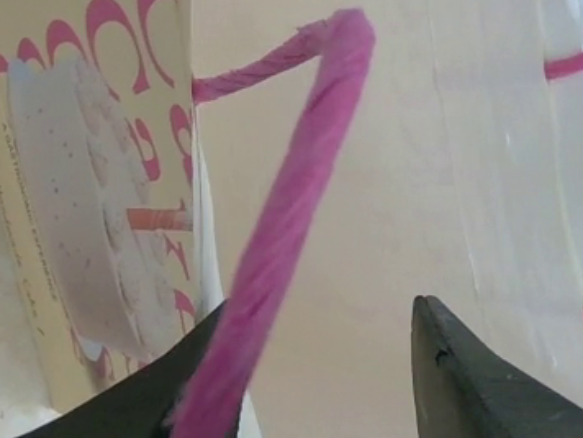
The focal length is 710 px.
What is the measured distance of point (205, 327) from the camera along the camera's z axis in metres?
0.123

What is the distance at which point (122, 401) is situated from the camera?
0.092 meters

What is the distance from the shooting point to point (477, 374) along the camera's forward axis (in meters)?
0.098

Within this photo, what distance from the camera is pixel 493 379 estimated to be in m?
0.097

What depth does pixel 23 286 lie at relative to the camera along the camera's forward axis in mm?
365

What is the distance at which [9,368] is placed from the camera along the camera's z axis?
0.363 meters

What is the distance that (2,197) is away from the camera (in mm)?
354

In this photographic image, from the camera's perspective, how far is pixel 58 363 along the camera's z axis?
35.1 cm
